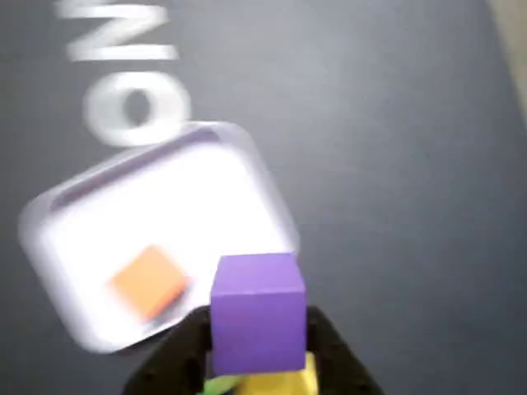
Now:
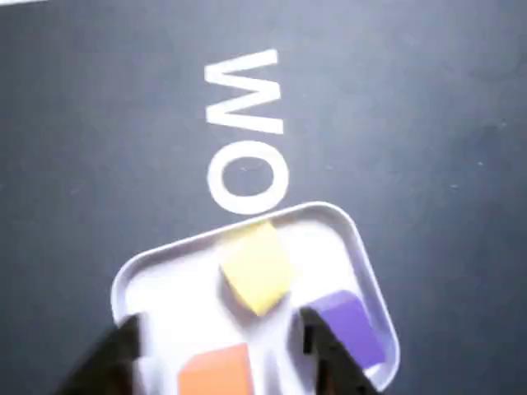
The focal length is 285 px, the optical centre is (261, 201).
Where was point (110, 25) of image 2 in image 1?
out of view
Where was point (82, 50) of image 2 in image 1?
out of view
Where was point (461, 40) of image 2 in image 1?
out of view
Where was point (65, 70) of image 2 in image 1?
out of view
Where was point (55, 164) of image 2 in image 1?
out of view
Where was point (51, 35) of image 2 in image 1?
out of view
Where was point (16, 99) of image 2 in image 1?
out of view
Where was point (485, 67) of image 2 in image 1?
out of view
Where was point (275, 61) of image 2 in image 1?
out of view
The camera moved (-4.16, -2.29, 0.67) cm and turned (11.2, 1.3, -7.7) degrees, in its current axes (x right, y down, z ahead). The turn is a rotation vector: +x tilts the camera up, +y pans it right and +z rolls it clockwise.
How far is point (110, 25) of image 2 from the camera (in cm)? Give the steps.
In image 1: out of view, so can't triangulate
Depth: about 15.8 cm
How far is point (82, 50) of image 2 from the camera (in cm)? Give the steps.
In image 1: out of view, so can't triangulate
Depth: about 15.4 cm
